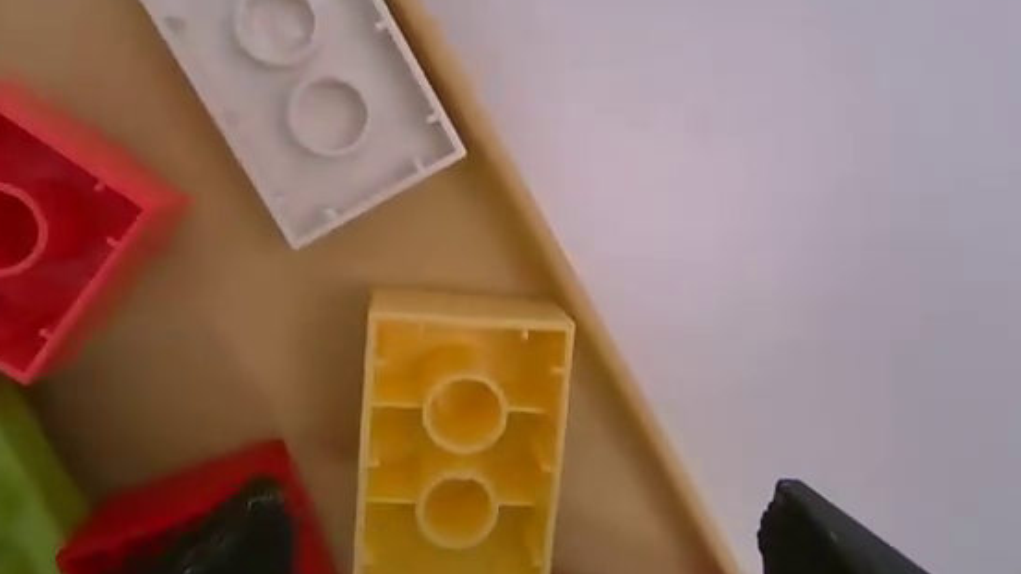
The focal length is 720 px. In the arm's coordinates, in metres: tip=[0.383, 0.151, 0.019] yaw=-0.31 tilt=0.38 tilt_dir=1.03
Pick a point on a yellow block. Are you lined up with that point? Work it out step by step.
Yellow block: pixel (460, 447)
Spot straight below the gripper: (514, 464)
Error right in the picture ≈ -0.008 m
Error up in the picture ≈ 0.004 m
Picture right, in the arm's axes = (cos(yaw), sin(yaw)) = (cos(-0.31), sin(-0.31)) = (0.952, -0.305)
Picture up, in the arm's axes = (-sin(yaw), cos(yaw)) = (0.305, 0.952)
Move = error right × picture right + error up × picture up = -0.008 × (0.952, -0.305) + 0.004 × (0.305, 0.952) = (-0.006, 0.006) m
Target = tip + move = (0.383, 0.151) + (-0.006, 0.006) = (0.377, 0.157) m
Length of the move = √((-0.006)² + 0.006²) = 0.008 m
Lined up (within 0.02 m)? 0.008 < 0.02, so yes
